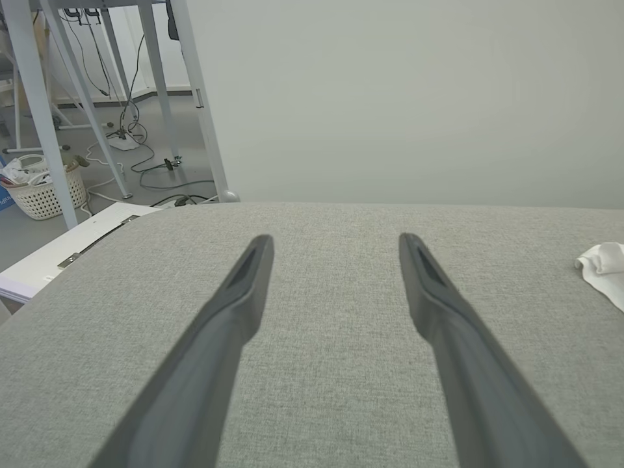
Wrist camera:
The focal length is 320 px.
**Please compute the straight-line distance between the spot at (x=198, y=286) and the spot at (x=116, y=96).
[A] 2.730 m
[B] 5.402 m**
[A]

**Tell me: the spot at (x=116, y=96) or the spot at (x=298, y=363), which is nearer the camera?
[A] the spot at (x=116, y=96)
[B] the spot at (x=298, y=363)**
[B]

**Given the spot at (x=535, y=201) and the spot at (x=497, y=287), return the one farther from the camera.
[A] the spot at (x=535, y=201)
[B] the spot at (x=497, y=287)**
[A]

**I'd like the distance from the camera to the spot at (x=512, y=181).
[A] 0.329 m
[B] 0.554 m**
[B]

